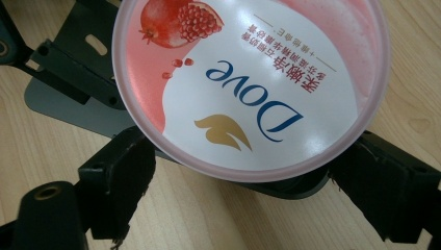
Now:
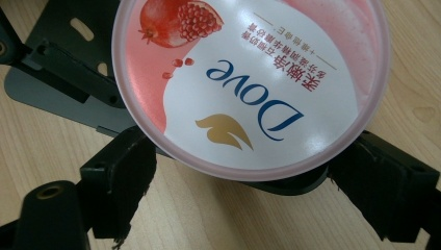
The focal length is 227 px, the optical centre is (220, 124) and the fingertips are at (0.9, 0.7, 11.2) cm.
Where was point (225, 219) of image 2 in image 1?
[229, 224]
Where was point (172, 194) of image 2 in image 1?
[178, 200]
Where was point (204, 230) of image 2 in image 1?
[208, 236]
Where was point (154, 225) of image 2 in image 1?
[161, 230]
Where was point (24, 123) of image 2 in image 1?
[40, 132]
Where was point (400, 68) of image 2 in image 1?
[395, 80]
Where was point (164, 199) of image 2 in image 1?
[171, 205]
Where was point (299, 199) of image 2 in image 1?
[299, 205]
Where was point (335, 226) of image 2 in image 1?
[335, 233]
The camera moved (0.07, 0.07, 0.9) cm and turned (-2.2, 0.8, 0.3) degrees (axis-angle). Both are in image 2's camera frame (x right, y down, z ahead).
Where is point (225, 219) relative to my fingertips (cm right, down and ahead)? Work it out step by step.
Match in image 1: (229, 224)
Lens distortion: small
With the camera's turn undone = (229, 224) rotated by (2.2, -0.8, -0.3) degrees = (226, 214)
Disparity in y = 214 - 219 = -5 px, too small to triangulate
Estimated depth ~ 14.6 cm
Right of the camera = (x - centre x) * depth / focal length = (225 - 220) * 14.6 / 227 = 0.3 cm
Down from the camera = (y - centre y) * depth / focal length = (219 - 124) * 14.6 / 227 = 6.1 cm
From the fingertips = (right, down, depth) - fingertips = (0.3, 6.1, 14.6) - (0.9, 0.7, 11.2) = (-0.6, 5.4, 3.4) cm
Is that point where the fingertips would close? no
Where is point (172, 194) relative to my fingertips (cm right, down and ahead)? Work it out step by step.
Match in image 1: (178, 200)
Lens distortion: small
With the camera's turn undone = (178, 200) rotated by (2.2, -0.8, -0.3) degrees = (176, 191)
Disparity in x = 176 - 172 = 4 px, too small to triangulate
Estimated depth ~ 14.9 cm
Right of the camera = (x - centre x) * depth / focal length = (172 - 220) * 14.9 / 227 = -3.2 cm
Down from the camera = (y - centre y) * depth / focal length = (194 - 124) * 14.9 / 227 = 4.6 cm
From the fingertips = (right, down, depth) - fingertips = (-3.2, 4.6, 14.9) - (0.9, 0.7, 11.2) = (-4.1, 3.9, 3.7) cm
Is that point where the fingertips would close? no
